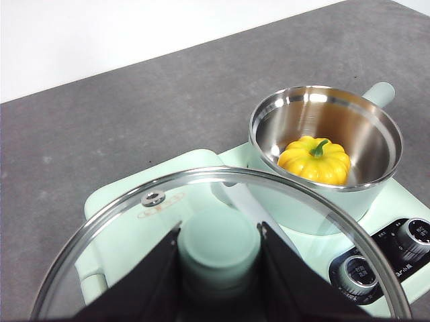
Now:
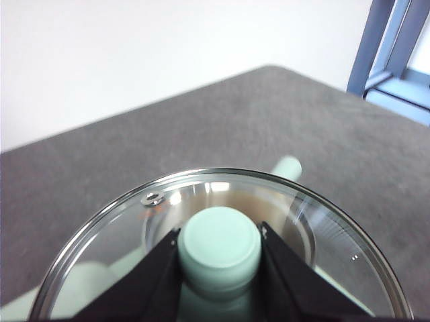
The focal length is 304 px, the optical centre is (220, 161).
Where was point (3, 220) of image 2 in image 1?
[126, 120]
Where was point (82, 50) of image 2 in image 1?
out of view
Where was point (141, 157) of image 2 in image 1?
[233, 81]
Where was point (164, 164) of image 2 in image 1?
[254, 88]
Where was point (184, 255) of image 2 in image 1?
moved
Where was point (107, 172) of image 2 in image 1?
[204, 90]
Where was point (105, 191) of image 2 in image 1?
[203, 106]
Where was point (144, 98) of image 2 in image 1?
[237, 26]
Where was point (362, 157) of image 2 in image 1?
out of view
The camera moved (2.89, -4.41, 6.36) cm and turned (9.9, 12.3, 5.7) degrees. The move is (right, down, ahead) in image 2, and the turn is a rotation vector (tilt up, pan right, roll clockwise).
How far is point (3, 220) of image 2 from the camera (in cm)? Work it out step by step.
Same point in image 1: (126, 120)
Lens distortion: small
Corrected for the turn = (126, 120) rotated by (-9.9, -12.3, -5.7) degrees = (48, 185)
Parallax in x = 48 - 3 = 45 px
Pixels from centre = 48 - 220 = -172 px
Depth = (focal length * move right - pixels from centre * move ahead) / parallax = (304 * 2.89 - (-172) * 6.36) / 45 = (878.56 - (-1093.92)) / 45 = 1972.48 / 45 = 43.8 cm
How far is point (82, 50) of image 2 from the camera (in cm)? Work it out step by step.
Same point in image 1: out of view, so can't triangulate
Depth ~ 57.1 cm
